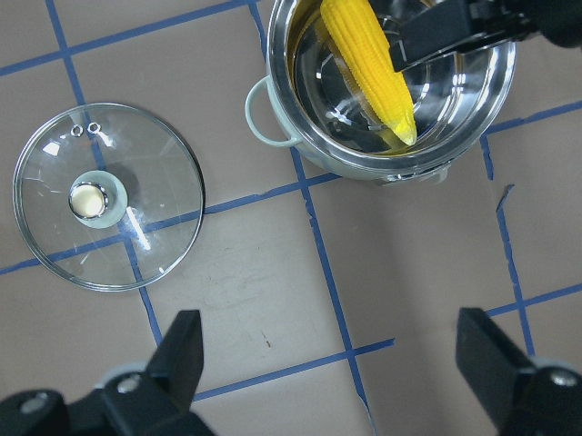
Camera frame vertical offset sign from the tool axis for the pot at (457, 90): Up.
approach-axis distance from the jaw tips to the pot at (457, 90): 33.7 centimetres.
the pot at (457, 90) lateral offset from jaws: Right 15.5 centimetres.
